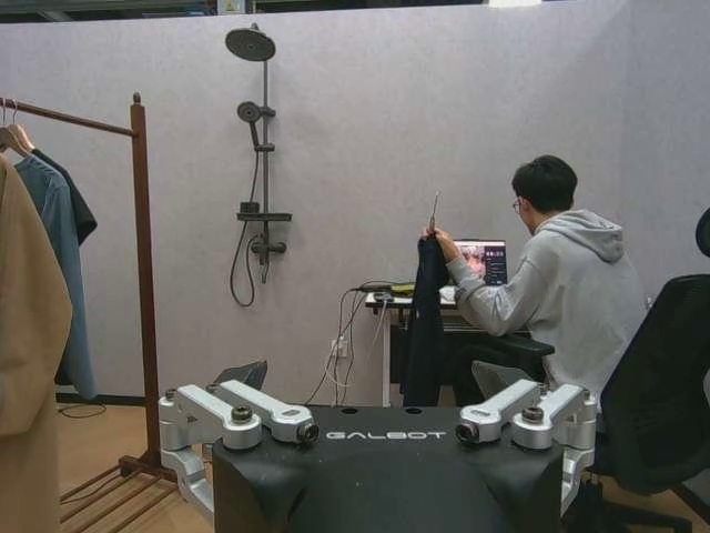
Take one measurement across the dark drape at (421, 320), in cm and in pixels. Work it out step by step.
Physical size ≈ 9.6 cm
Edges: (409, 319), (441, 322)
Size in the image = √((441 − 409)² + (322 − 319)²) = 32 px
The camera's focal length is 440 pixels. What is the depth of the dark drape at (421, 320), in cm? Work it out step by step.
Depth = focal length × physical size ÷ size in the image = 440 × 9.6 ÷ 32 = 132.0 cm
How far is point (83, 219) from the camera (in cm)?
116.4
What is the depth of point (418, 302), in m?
1.325
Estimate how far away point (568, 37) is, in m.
2.145
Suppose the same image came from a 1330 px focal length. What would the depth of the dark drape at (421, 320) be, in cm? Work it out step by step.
Depth = focal length × physical size ÷ size in the image = 1330 × 9.6 ÷ 32 = 399.0 cm
